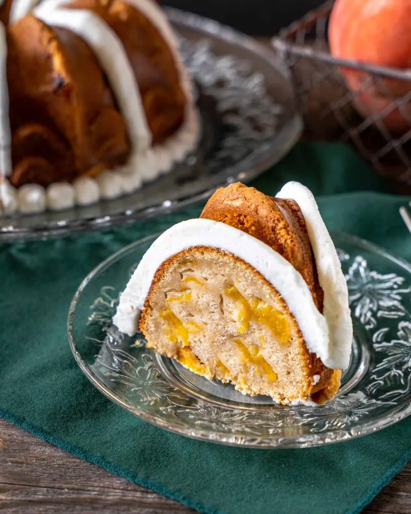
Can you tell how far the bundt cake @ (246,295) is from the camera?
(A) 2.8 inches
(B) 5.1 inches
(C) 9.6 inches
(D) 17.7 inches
D
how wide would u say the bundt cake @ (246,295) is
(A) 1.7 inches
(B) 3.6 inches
B
